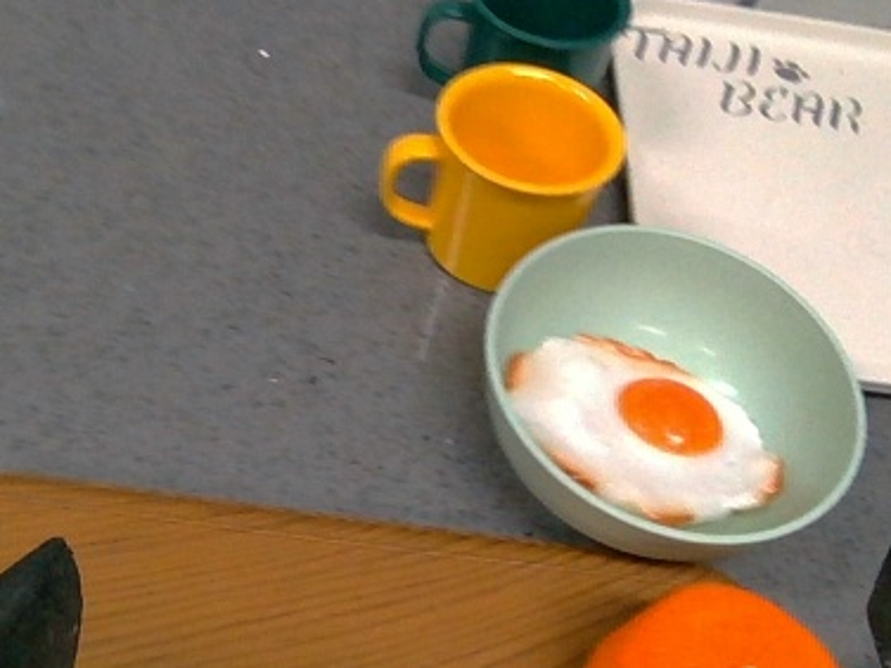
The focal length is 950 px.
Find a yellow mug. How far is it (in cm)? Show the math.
Pixel: (527, 148)
Edges: (426, 241), (582, 85)
Size in pixels = √((582 - 426)² + (241 - 85)²) = 221 px
Real size ≈ 9.1 cm
Distance from the camera = focal length · real size / size in pixels = 950 · 9.1 / 221 = 39.1 cm
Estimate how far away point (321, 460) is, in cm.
35.5
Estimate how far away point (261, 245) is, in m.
0.416
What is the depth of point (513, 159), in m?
0.413
